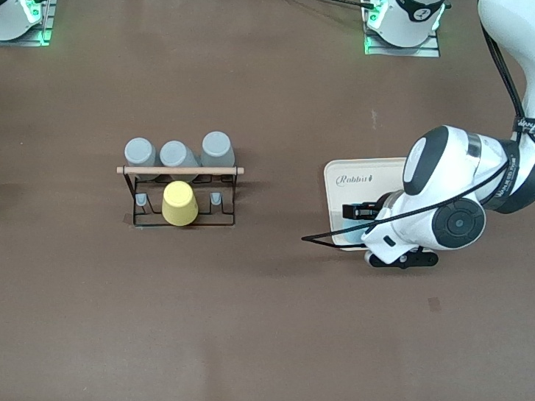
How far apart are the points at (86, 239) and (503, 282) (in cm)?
93.8
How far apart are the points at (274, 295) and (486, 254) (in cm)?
49.0
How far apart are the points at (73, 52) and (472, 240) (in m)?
1.04
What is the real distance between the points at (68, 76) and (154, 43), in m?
0.24
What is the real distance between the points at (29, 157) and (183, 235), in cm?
42.2
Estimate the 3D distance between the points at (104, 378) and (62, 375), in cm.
8.8
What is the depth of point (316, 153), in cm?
116.6
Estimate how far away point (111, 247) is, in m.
1.09
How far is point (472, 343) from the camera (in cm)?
101.9
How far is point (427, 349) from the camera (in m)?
1.01
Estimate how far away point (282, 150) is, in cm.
116.7
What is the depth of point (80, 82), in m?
1.24
